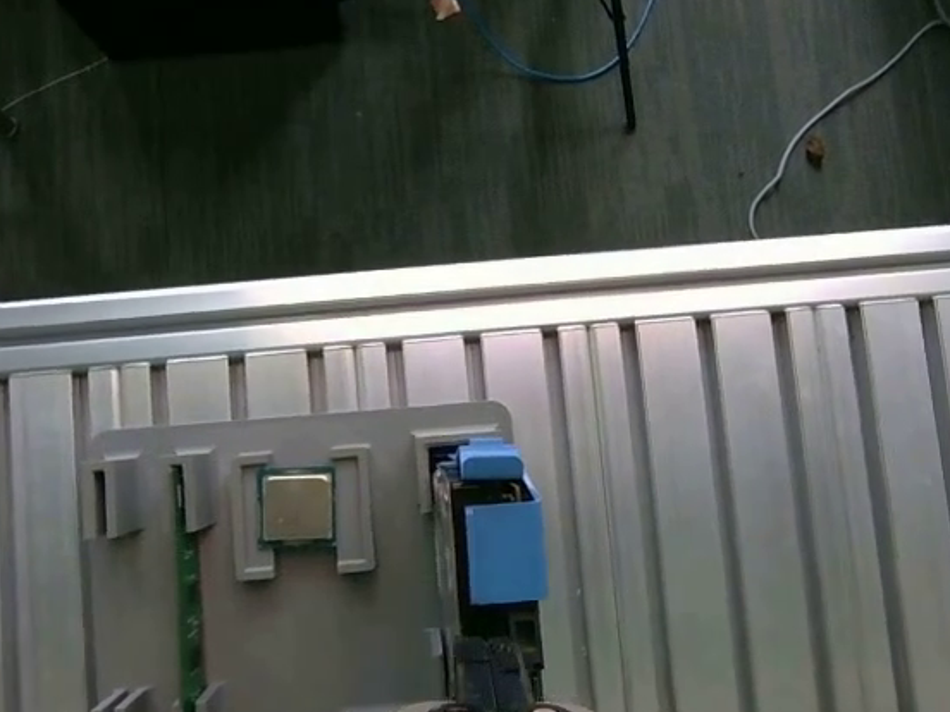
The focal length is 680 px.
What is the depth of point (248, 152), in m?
1.162
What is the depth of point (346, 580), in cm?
32.4
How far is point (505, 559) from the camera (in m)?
0.179
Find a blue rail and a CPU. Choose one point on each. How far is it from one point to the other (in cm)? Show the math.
Blue rail: pixel (503, 549), depth ≈ 17.9 cm
CPU: pixel (296, 508), depth ≈ 31.4 cm
Difference in the image plane ≈ 8.5 cm
Depth difference = 31.4 - 17.9 = 13.5 cm
Straight-line distance = √(difference in the image plane² + depth difference²) = √(8.5² + 13.5²) = 16.0 cm
